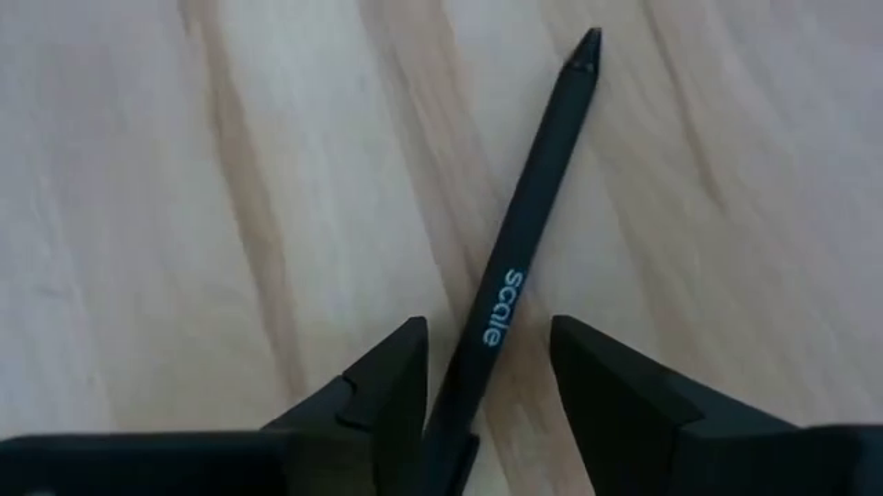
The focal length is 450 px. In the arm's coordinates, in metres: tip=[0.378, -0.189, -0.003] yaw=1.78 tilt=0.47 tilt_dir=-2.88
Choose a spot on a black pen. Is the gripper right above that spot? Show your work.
Black pen: at (449, 440)
Going straight down, the gripper lands at: (486, 330)
Offset right in the image ≈ -0.009 m
Offset up in the image ≈ -0.027 m
Image right, in the arm's axes = (cos(yaw), sin(yaw)) = (cos(1.78), sin(1.78)) = (-0.208, 0.978)
Image up, in the arm's axes = (-sin(yaw), cos(yaw)) = (-0.978, -0.208)
Move = offset right × image right + offset up × image up = -0.009 × (-0.208, 0.978) + (-0.027) × (-0.978, -0.208) = (0.028, -0.003) m
New position = tip + move = (0.378, -0.189) + (0.028, -0.003) = (0.406, -0.192) m
Length of the move = √(0.028² + (-0.003)²) = 0.028 m
Lined up (within 0.02 m)? 0.028 ≥ 0.02, so no
